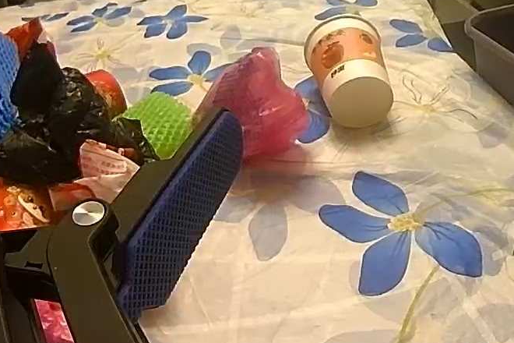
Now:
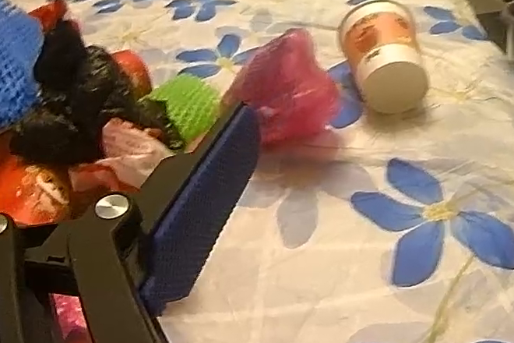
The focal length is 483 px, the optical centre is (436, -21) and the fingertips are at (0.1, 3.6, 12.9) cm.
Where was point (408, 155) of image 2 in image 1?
[374, 168]
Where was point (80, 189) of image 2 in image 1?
[60, 207]
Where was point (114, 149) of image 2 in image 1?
[91, 169]
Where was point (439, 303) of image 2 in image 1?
[406, 311]
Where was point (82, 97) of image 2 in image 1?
[59, 119]
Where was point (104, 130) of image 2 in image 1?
[80, 151]
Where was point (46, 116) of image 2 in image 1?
[25, 138]
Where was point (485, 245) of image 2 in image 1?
[450, 255]
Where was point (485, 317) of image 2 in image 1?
[451, 324]
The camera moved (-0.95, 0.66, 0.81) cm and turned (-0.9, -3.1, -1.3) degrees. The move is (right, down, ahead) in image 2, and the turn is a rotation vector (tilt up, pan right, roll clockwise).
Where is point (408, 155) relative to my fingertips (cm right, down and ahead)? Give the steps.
In image 1: (374, 168)
Lens distortion: too large to triangulate
Depth ≈ 32.2 cm
Right of the camera ≈ -1.9 cm
Down from the camera ≈ 12.3 cm
Offset = (right, down, depth) − fingertips = (-1.9, 12.3, 32.2) − (0.1, 3.6, 12.9) = (-2.0, 8.7, 19.3) cm
Between the fingers? no
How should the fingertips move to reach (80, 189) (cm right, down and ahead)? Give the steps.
In image 1: (60, 207)
Lens distortion: too large to triangulate
Depth ≈ 19.5 cm
Right of the camera ≈ -19.8 cm
Down from the camera ≈ 11.7 cm
Offset = (right, down, depth) − fingertips = (-19.8, 11.7, 19.5) − (0.1, 3.6, 12.9) = (-19.9, 8.1, 6.6) cm
Between the fingers? no
